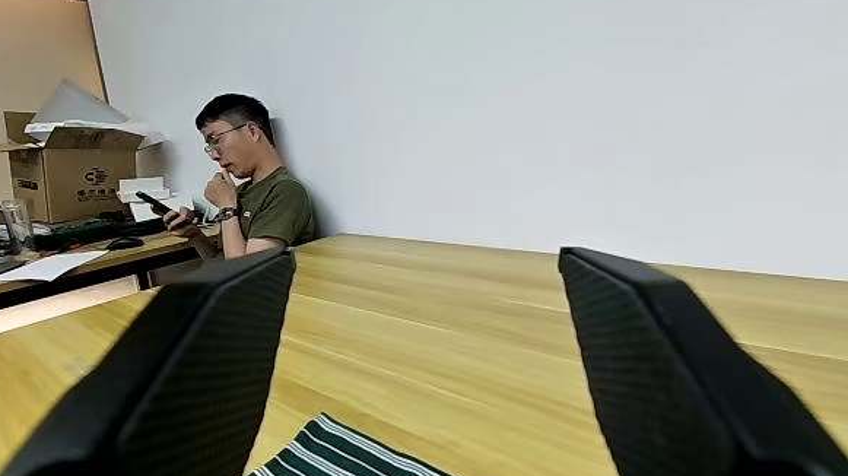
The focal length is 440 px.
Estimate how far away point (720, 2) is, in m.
0.607
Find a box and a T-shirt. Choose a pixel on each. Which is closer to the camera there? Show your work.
Box: at (67, 175), depth ≈ 144.6 cm
T-shirt: at (275, 205), depth ≈ 115.3 cm
Depths: 115.3 < 144.6
Answer: T-shirt
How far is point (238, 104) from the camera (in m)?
1.205
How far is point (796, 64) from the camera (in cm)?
57.7
